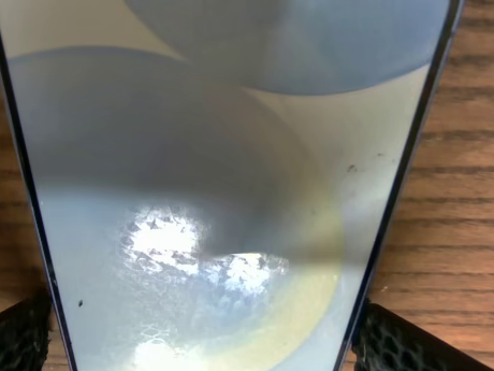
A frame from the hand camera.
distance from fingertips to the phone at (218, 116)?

Around 5.8 centimetres

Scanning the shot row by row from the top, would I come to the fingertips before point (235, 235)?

No

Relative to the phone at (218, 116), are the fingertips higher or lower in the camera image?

Lower

